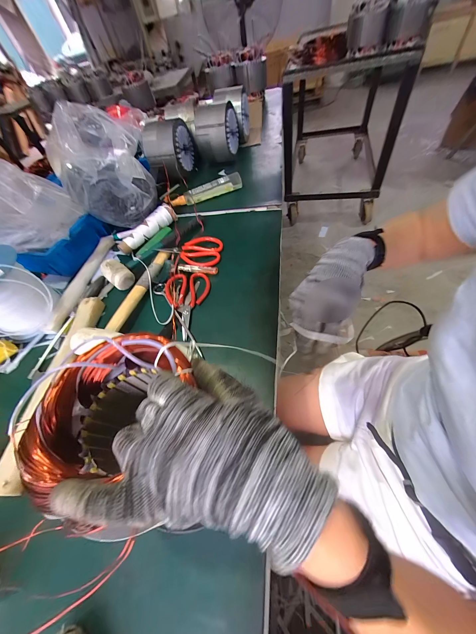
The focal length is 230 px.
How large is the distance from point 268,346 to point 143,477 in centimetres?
28.0

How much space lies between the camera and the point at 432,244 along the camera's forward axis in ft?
1.116

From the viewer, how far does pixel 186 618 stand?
0.240 meters

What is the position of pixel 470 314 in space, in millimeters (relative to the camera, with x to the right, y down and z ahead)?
(231, -3, 226)

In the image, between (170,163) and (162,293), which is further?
(170,163)

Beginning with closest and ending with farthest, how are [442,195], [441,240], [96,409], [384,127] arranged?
[96,409] → [441,240] → [442,195] → [384,127]

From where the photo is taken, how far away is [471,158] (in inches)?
67.84

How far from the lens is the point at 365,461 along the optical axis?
397mm

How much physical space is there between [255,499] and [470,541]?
0.349 m

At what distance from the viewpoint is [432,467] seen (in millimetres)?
298

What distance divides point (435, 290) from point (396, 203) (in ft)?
3.182

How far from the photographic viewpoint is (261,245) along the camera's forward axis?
560 millimetres

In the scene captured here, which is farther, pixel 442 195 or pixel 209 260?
pixel 442 195

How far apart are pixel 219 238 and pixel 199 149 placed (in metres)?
0.416

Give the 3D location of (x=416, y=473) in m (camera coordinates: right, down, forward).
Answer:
(0.246, 0.216, 0.314)

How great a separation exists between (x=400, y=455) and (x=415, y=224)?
346mm

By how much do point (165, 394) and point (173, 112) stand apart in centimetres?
108.8

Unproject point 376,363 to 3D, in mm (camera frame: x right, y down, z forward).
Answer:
(296, 99, 489)

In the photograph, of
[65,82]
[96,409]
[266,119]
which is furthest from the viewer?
[65,82]

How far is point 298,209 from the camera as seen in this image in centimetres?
158.7

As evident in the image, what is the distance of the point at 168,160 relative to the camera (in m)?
0.680

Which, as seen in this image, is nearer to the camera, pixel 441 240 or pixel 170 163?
pixel 441 240

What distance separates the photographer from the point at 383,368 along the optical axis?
46.5cm
